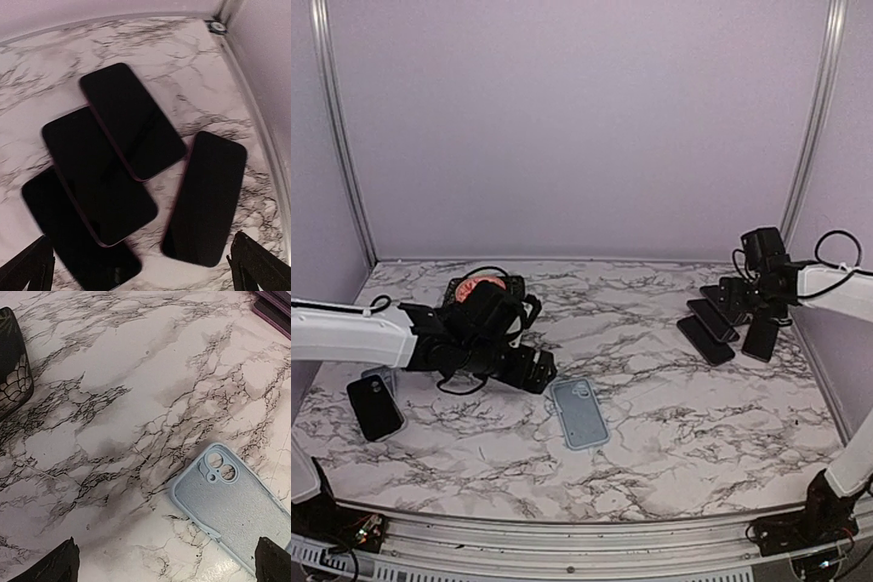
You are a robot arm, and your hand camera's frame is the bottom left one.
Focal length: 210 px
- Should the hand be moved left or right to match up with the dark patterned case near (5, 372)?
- From what I can see, left.
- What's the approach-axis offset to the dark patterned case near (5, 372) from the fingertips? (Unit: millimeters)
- About 146 millimeters, forward only.
